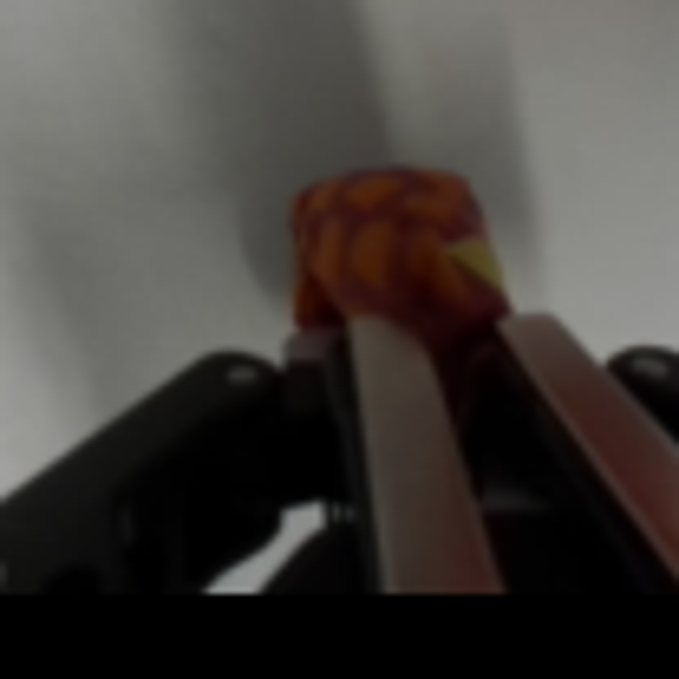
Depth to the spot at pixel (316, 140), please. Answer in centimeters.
19.9 cm
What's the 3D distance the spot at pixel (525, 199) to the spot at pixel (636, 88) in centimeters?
3.9 cm
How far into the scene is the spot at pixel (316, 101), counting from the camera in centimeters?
19.5 cm
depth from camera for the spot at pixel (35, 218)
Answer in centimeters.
19.7 cm
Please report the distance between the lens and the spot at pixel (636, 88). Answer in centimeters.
20.6 cm
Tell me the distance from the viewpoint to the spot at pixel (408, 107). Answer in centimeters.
19.9 cm
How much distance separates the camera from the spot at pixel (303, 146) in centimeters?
20.0 cm
